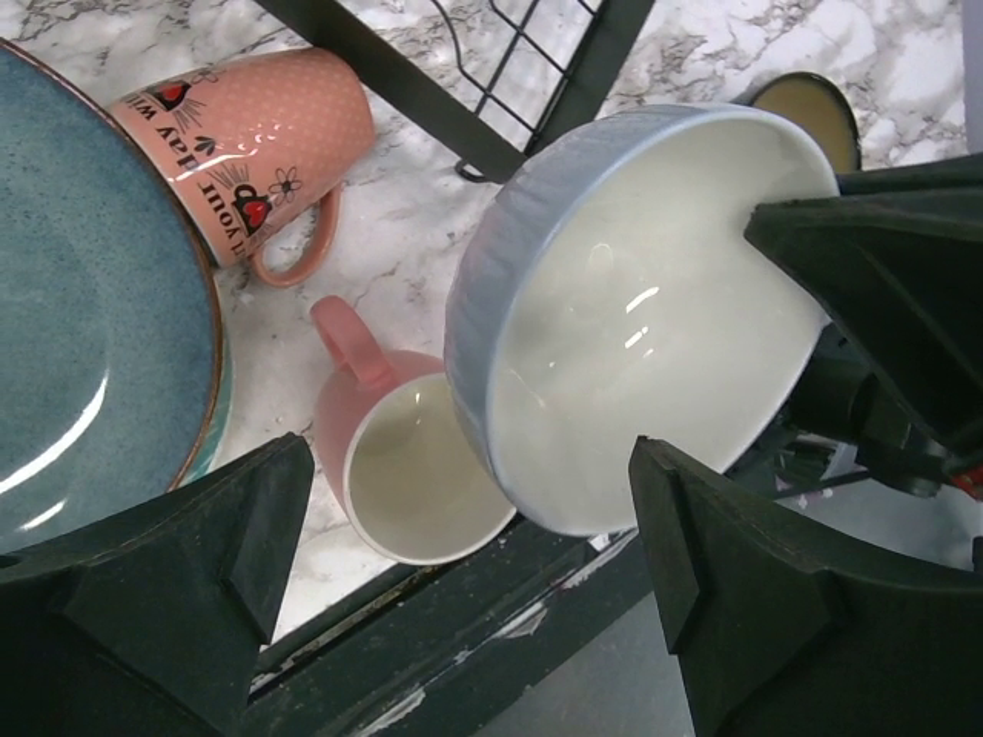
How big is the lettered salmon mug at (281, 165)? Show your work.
Actual size ≈ 8.7 cm
Opposite edges: (214, 68), (332, 237)
Apparent size = √((332 − 214)² + (237 − 68)²) = 206 px
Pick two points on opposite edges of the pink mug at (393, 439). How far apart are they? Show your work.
Actual size ≈ 11.8 cm
Opposite edges: (324, 298), (452, 559)
Apparent size = √((452 − 324)² + (559 − 298)²) = 291 px
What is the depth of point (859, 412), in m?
0.437
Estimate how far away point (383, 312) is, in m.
0.322
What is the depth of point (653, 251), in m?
0.196
